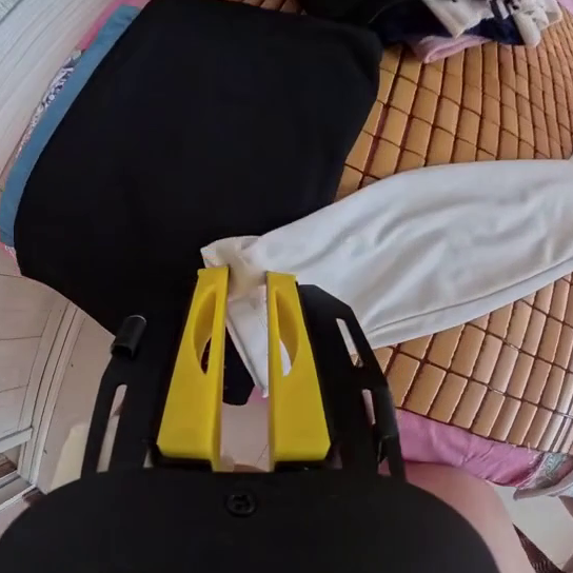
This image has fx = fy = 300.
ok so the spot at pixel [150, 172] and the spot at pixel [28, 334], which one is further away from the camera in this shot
The spot at pixel [28, 334] is the more distant one.
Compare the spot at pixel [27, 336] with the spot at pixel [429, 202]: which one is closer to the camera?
The spot at pixel [429, 202] is closer to the camera.
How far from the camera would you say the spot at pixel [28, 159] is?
19.5 cm or so.
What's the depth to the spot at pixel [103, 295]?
I'd estimate 20.3 cm.
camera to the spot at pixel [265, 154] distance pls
20.4 cm, roughly.
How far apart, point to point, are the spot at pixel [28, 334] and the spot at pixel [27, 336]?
Roughly 0.8 cm in a straight line.
